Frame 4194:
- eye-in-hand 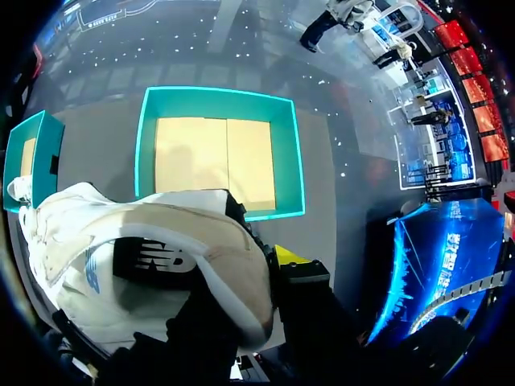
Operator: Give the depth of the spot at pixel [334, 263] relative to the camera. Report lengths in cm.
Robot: 61.8 cm
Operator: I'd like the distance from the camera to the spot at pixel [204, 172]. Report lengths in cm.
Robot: 44.5 cm
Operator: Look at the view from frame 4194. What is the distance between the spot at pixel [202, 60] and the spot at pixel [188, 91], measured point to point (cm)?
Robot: 28.7 cm
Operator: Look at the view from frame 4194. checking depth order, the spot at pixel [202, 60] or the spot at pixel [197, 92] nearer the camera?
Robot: the spot at pixel [197, 92]
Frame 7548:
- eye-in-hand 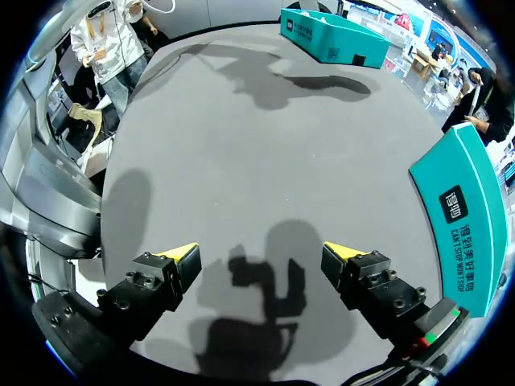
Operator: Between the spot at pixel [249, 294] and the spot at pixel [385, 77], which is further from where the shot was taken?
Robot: the spot at pixel [385, 77]
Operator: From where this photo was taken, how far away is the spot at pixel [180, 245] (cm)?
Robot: 20.9 cm
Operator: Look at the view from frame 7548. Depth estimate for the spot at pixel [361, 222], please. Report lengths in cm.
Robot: 21.4 cm
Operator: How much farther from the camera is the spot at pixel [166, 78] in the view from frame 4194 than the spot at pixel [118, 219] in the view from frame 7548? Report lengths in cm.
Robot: 19.3 cm
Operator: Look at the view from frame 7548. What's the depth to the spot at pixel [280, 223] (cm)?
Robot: 22.0 cm
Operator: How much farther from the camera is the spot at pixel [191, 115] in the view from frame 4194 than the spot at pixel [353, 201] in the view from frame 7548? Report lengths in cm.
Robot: 19.7 cm
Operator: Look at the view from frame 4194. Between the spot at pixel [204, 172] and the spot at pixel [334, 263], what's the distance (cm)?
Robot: 61.0 cm
